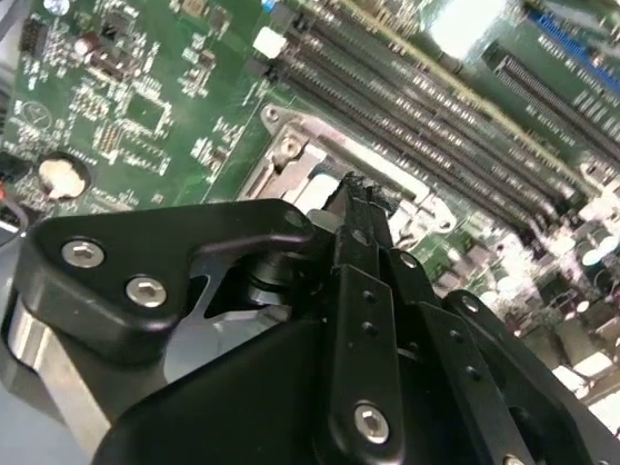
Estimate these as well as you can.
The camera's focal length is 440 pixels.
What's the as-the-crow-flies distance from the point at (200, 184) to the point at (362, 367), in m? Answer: 0.152 metres
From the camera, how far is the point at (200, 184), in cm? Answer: 20.5 centimetres
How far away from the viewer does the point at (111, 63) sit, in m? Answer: 0.163 metres
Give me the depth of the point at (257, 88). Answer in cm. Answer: 17.7 centimetres
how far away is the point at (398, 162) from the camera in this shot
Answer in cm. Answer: 18.8 centimetres
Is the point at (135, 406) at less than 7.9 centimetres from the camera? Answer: yes
